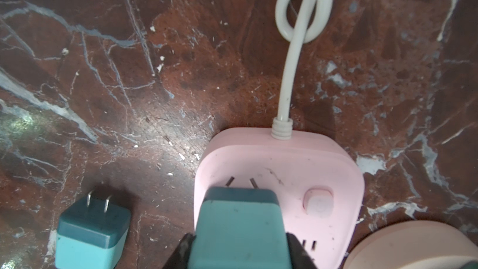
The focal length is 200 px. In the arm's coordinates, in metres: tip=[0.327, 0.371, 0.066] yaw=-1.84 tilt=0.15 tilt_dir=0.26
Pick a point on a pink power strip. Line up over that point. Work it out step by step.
Pink power strip: at (303, 167)
Spot straight below the gripper: (234, 242)
Gap right in the image ~ 0.036 m
Gap up in the image ~ 0.024 m
Image right, in the arm's axes = (cos(yaw), sin(yaw)) = (cos(-1.84), sin(-1.84)) = (-0.266, -0.964)
Image up, in the arm's axes = (-sin(yaw), cos(yaw)) = (0.964, -0.266)
Move = gap right * image right + gap up * image up = 0.036 * (-0.266, -0.964) + 0.024 * (0.964, -0.266) = (0.014, -0.041) m
Goal = tip + move = (0.327, 0.371) + (0.014, -0.041) = (0.341, 0.330) m
Distance to move = sqrt(0.014**2 + (-0.041)**2) = 0.043 m
Lined up to begin with (within 0.02 m)? 0.043 >= 0.02, so no
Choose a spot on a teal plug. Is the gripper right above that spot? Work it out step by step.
Teal plug: at (94, 222)
Spot straight below the gripper: (234, 242)
Gap right in the image ~ -0.102 m
Gap up in the image ~ -0.027 m, after correcting for the viewing angle (in raw pixels, the point is above the landing spot)
Image right, in the arm's axes = (cos(yaw), sin(yaw)) = (cos(-1.84), sin(-1.84)) = (-0.266, -0.964)
Image up, in the arm's axes = (-sin(yaw), cos(yaw)) = (0.964, -0.266)
Move = gap right * image right + gap up * image up = -0.102 * (-0.266, -0.964) + (-0.027) * (0.964, -0.266) = (0.001, 0.106) m
Goal = tip + move = (0.327, 0.371) + (0.001, 0.106) = (0.328, 0.477) m
Distance to move = sqrt(0.001**2 + 0.106**2) = 0.106 m
Lined up (within 0.02 m)? 0.106 >= 0.02, so no
